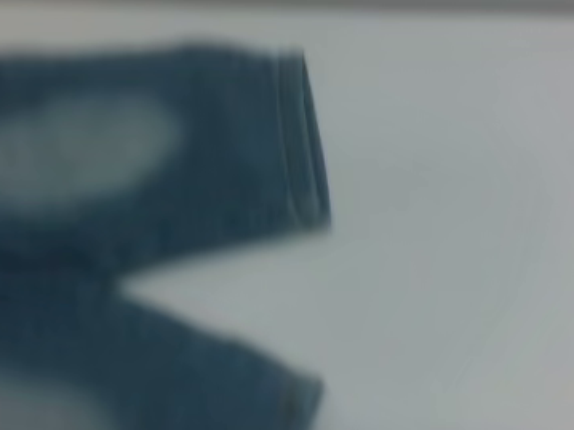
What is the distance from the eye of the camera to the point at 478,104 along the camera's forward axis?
683mm

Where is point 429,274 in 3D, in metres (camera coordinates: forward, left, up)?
(0.577, -0.084, -0.035)

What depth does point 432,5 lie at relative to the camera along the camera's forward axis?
826 millimetres

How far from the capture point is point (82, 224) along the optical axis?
0.611 meters

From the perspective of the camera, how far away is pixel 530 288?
1.857 ft

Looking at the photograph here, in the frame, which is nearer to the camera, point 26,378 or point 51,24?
point 26,378

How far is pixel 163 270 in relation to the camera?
58.7 centimetres

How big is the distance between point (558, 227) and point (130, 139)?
286 mm

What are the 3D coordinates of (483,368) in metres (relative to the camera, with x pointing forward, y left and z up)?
(0.528, -0.107, -0.084)

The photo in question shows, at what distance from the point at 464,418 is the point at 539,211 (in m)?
0.162

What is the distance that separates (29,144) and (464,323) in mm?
319

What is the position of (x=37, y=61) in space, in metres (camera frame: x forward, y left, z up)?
(0.730, 0.185, 0.114)

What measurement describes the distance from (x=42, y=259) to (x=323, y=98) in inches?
9.17

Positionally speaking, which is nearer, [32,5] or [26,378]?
[26,378]

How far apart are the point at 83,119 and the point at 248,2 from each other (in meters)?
0.227

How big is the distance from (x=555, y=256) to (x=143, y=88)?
31.0 centimetres

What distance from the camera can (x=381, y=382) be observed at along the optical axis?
52.3 centimetres

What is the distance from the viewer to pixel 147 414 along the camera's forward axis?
1.638 ft

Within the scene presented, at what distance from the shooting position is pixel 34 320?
1.798 feet

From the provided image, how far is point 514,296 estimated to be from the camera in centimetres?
56.3
